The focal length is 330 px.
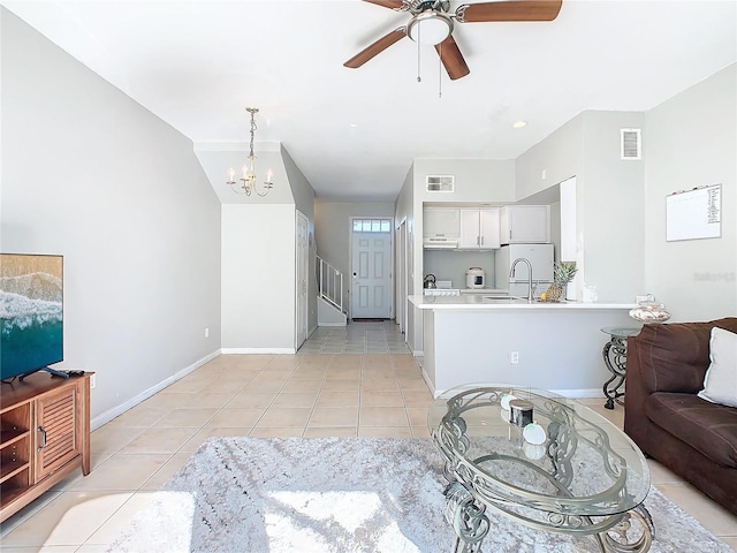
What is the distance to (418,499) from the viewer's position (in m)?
1.80

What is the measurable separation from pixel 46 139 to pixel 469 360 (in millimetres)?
3737

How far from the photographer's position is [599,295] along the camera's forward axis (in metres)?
3.24

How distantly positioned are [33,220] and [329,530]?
258 cm

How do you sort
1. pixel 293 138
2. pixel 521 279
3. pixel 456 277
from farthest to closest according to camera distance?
pixel 456 277
pixel 521 279
pixel 293 138

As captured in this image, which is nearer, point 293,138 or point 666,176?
point 666,176

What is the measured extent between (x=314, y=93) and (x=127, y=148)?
1.76m

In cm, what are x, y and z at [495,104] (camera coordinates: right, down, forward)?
(119, -161, 310)

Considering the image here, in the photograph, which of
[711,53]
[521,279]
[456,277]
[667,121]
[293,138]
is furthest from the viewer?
[456,277]

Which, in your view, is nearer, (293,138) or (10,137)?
(10,137)

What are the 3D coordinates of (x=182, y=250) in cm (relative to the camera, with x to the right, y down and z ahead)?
(-219, -31, 390)

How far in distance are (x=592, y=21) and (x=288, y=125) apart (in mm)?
2720

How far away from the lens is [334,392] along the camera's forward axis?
3447 mm

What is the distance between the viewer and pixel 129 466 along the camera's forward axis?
84.4 inches

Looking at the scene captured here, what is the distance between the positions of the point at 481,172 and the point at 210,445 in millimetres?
4538

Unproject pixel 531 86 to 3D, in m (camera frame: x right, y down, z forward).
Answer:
(1.37, -1.60, 2.80)

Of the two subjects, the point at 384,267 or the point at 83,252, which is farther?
the point at 384,267

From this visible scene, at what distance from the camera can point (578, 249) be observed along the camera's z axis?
332 cm

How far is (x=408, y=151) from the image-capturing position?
440 centimetres

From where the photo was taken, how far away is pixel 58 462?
71.8 inches

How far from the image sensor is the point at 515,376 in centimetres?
328

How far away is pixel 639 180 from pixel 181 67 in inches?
165

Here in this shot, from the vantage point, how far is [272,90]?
9.37ft
